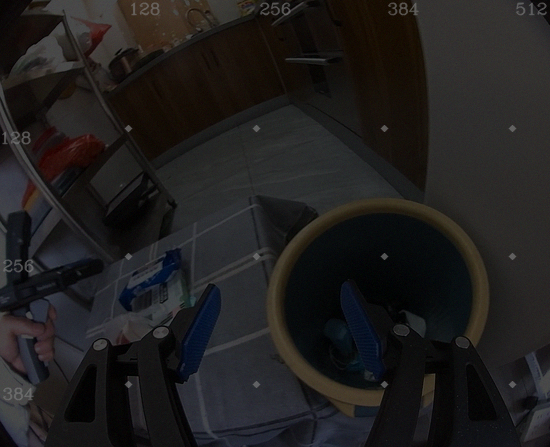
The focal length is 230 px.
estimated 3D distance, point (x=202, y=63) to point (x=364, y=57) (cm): 128
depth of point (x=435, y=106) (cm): 20
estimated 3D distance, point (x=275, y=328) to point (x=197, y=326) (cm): 16
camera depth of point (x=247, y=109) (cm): 152
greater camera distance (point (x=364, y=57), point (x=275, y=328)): point (x=364, y=57)
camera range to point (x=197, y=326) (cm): 8
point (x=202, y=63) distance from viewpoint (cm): 122
